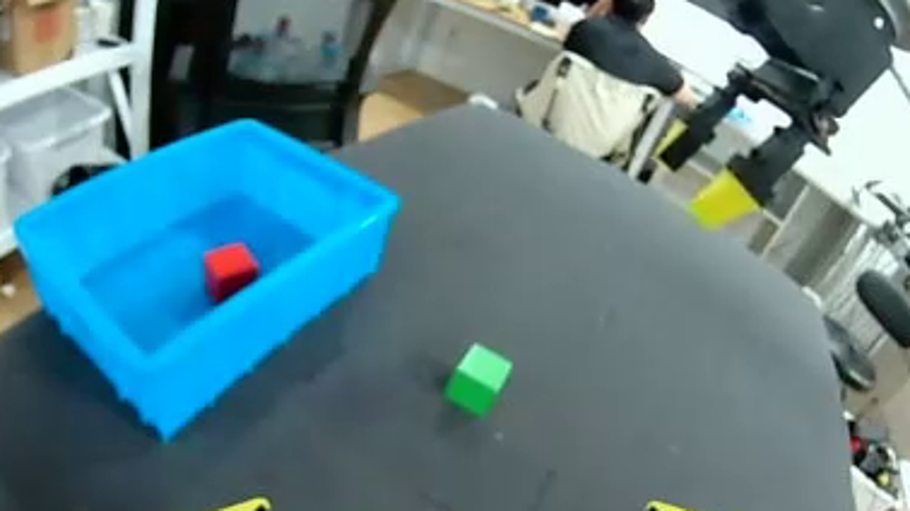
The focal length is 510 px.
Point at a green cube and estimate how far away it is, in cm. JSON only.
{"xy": [480, 377], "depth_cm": 32.1}
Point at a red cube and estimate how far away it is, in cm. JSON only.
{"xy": [232, 266], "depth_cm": 31.4}
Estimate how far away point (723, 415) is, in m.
0.419
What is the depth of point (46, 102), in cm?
105.1
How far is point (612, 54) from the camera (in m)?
1.752
